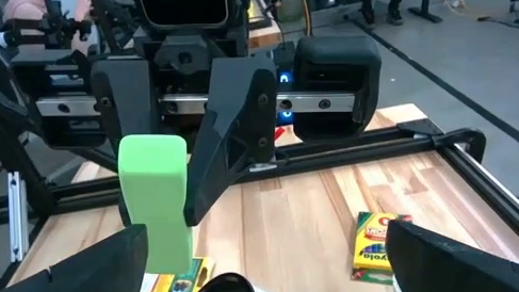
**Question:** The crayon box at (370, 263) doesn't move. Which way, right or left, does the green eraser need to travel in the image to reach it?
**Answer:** right

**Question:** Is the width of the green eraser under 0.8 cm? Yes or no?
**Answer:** no

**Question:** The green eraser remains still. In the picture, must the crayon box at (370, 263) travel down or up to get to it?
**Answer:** up

